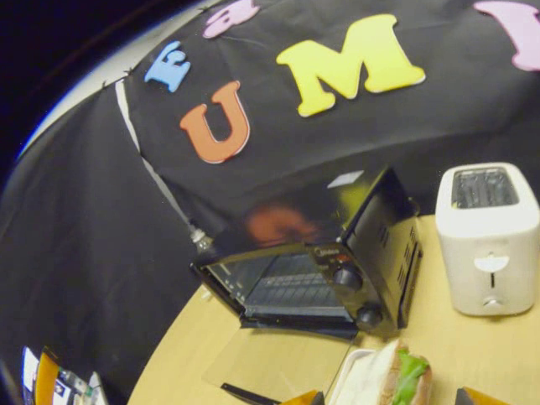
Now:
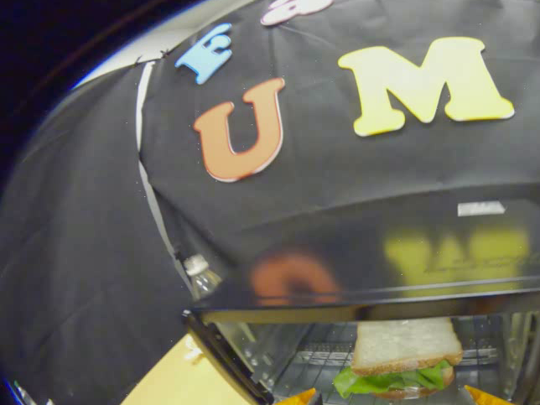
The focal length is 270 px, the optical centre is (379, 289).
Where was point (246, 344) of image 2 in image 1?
[225, 276]
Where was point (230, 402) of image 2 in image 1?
[228, 316]
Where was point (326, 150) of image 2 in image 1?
[283, 130]
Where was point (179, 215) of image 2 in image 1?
[187, 192]
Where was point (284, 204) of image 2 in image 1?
[262, 173]
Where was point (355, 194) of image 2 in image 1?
[310, 160]
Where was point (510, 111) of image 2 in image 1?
[421, 77]
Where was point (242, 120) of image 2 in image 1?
[216, 116]
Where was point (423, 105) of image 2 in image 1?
[346, 84]
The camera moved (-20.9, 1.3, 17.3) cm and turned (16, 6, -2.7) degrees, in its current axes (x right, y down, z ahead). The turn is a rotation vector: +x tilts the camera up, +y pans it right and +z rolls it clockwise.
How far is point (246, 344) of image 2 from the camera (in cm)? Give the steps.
Same point in image 1: (225, 276)
Lens distortion: too large to triangulate
Estimated depth ≈ 24.2 cm
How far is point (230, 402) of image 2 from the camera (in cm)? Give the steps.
Same point in image 1: (228, 316)
Lens distortion: too large to triangulate
Estimated depth ≈ 33.3 cm
